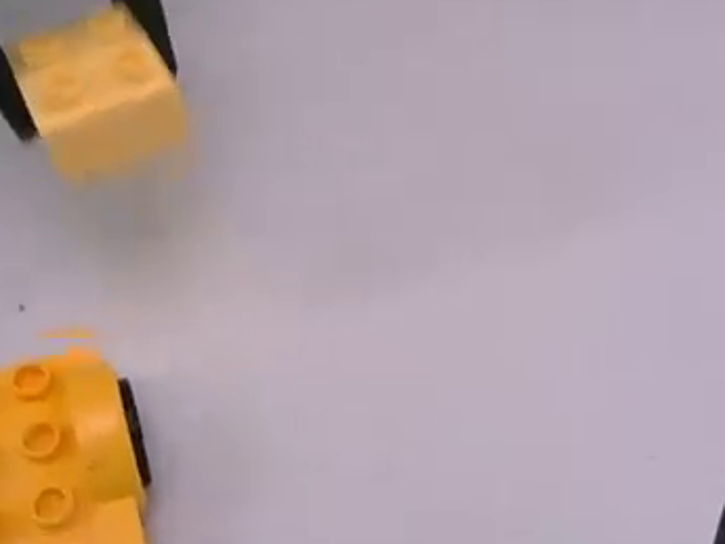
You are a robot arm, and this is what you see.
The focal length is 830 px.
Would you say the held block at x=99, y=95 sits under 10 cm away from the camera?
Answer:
no
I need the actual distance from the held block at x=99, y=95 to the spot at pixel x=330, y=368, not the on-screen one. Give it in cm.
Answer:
About 9.8 cm, straight-line.
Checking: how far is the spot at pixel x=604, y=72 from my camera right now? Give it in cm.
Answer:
I'd say 32.5 cm.
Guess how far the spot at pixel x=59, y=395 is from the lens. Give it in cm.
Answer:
Close to 19.1 cm.
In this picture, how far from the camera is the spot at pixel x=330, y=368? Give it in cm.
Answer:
Looks like 23.2 cm.
